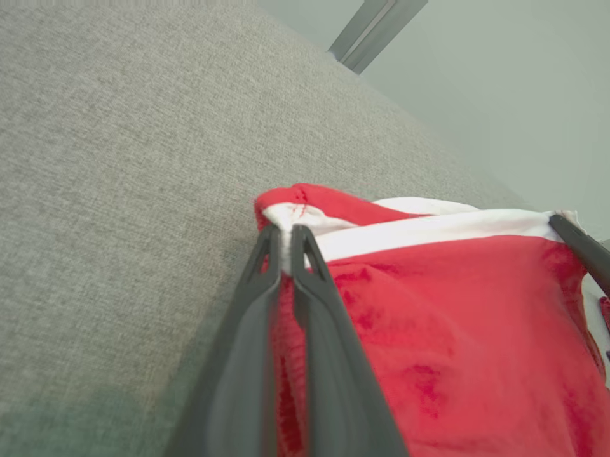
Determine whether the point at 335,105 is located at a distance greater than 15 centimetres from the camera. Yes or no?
yes

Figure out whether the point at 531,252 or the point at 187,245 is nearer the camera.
the point at 187,245

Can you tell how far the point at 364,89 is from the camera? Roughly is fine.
about 27 centimetres

